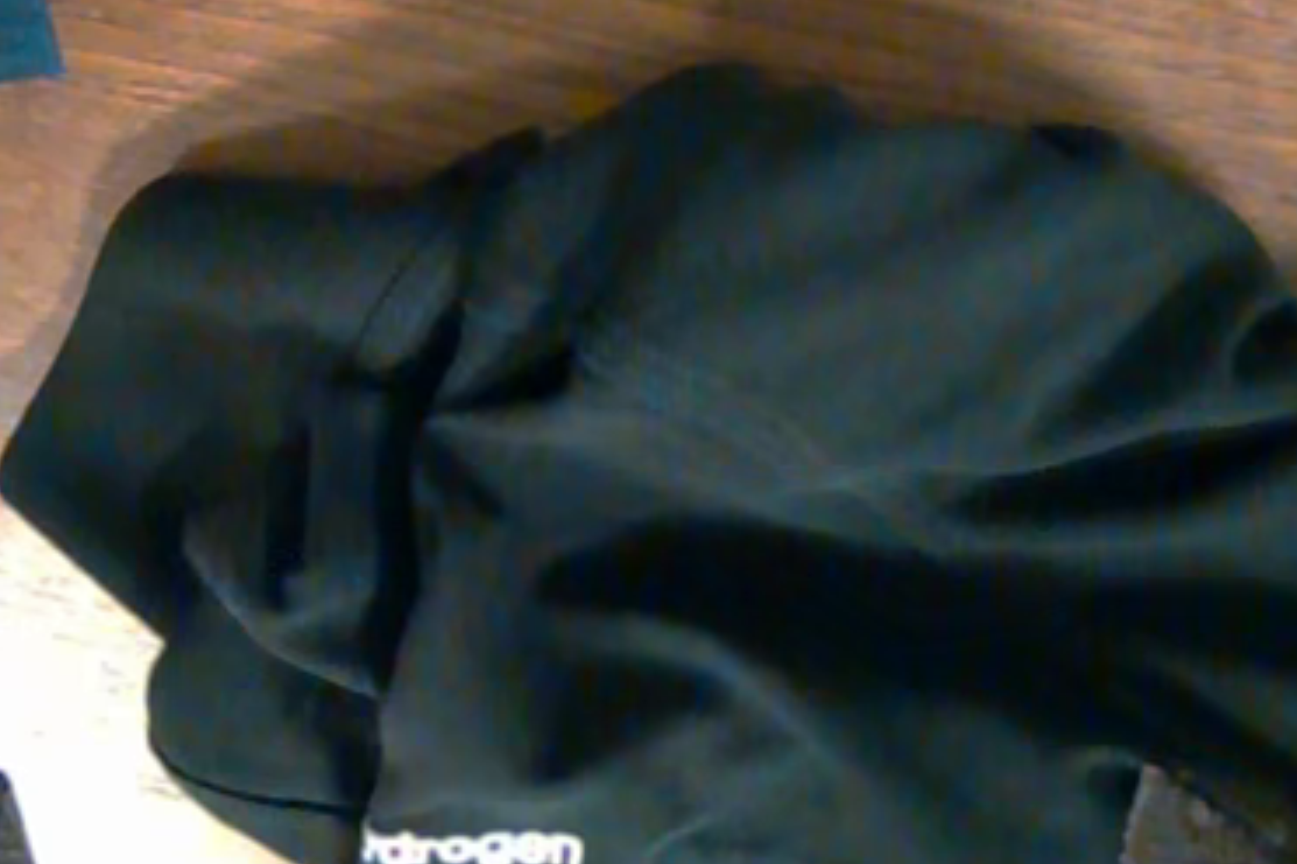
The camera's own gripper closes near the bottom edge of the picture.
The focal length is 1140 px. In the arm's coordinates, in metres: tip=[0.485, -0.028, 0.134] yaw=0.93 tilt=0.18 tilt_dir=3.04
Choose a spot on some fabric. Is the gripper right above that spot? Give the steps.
Fabric: pixel (735, 487)
Spot straight below the gripper: (643, 437)
Gap right in the image ≈ 0.017 m
Gap up in the image ≈ -0.012 m
Image right, in the arm's axes = (cos(yaw), sin(yaw)) = (cos(0.93), sin(0.93)) = (0.598, 0.802)
Image up, in the arm's axes = (-sin(yaw), cos(yaw)) = (-0.802, 0.598)
Move = gap right × image right + gap up × image up = 0.017 × (0.598, 0.802) + (-0.012) × (-0.802, 0.598) = (0.020, 0.006) m
Target = tip + move = (0.485, -0.028) + (0.020, 0.006) = (0.505, -0.022) m
Length of the move = √(0.020² + 0.006²) = 0.021 m
Lined up (within 0.02 m)? 0.021 ≥ 0.02, so no
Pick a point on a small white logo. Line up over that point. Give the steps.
Small white logo: pixel (501, 848)
Spot straight below the gripper: (643, 437)
Gap right in the image ≈ -0.025 m
Gap up in the image ≈ -0.081 m
Image right, in the arm's axes = (cos(yaw), sin(yaw)) = (cos(0.93), sin(0.93)) = (0.598, 0.802)
Image up, in the arm's axes = (-sin(yaw), cos(yaw)) = (-0.802, 0.598)
Move = gap right × image right + gap up × image up = -0.025 × (0.598, 0.802) + (-0.081) × (-0.802, 0.598) = (0.050, -0.068) m
Target = tip + move = (0.485, -0.028) + (0.050, -0.068) = (0.535, -0.096) m
Length of the move = √(0.050² + (-0.068)²) = 0.084 m
Lined up already (within 0.02 m)? 0.084 ≥ 0.02, so no
